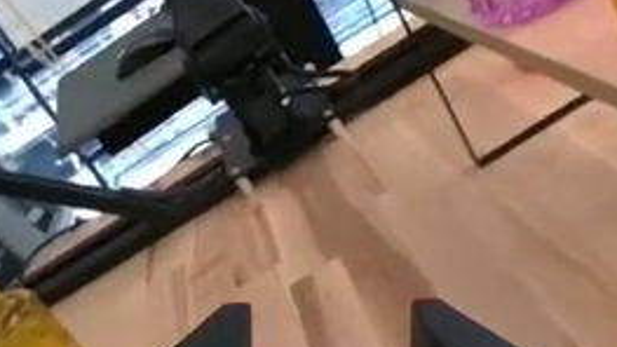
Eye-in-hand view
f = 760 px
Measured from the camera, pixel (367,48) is 89.7 cm away.
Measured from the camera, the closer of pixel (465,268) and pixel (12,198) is pixel (465,268).
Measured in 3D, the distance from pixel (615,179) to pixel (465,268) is 10.5 cm.
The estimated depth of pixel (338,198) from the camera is 64.8 cm.
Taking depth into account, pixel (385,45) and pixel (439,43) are 8.8 cm apart.
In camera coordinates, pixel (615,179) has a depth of 47.5 cm.
